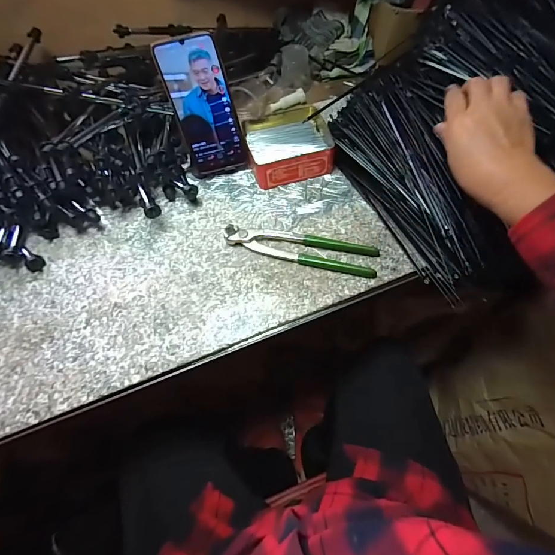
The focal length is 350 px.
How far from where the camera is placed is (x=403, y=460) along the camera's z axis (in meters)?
0.496

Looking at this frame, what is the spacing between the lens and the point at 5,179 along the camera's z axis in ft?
1.564

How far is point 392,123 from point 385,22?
0.996ft

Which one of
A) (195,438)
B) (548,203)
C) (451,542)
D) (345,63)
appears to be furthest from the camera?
(345,63)

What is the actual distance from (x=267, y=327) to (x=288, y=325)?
25 millimetres

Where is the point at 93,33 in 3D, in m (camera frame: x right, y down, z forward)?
(-0.320, -0.428, 0.601)

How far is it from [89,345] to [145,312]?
68 millimetres

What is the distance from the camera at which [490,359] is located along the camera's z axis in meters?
0.689

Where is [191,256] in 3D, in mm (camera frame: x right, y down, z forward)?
(-111, -30, 466)

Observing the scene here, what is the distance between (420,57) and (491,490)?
3.054 ft

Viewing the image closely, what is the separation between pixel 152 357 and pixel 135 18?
1.948 ft

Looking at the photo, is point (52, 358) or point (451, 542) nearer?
point (451, 542)

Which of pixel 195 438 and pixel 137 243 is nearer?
pixel 137 243

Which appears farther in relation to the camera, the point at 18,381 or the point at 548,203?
the point at 18,381

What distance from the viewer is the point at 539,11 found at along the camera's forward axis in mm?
448

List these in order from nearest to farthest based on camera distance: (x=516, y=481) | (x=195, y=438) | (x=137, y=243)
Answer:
(x=137, y=243) → (x=195, y=438) → (x=516, y=481)

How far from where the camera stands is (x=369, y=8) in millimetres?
616

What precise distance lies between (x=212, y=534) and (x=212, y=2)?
2.836 feet

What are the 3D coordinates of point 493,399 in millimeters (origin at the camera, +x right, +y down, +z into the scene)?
(436, 241, 683)

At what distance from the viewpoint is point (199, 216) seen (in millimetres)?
494

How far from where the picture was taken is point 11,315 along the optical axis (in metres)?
0.449

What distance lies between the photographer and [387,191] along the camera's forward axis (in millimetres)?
461

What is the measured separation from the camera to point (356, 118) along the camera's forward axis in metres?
0.474
